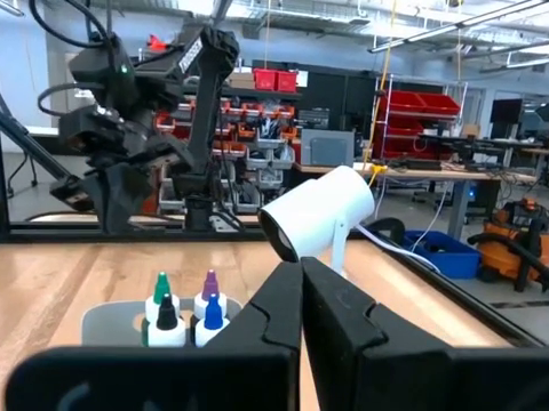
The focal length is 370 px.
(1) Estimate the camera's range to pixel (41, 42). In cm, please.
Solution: About 435.4 centimeters from the camera.
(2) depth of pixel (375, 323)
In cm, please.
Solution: Maybe 6.7 centimeters.
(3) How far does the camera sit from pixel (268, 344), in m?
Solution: Its depth is about 0.058 meters.
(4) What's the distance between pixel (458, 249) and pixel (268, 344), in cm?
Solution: Best guess: 291.9 centimeters.
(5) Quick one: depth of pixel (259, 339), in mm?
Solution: 60 millimeters.
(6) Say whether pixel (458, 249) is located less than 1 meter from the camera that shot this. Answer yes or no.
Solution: No
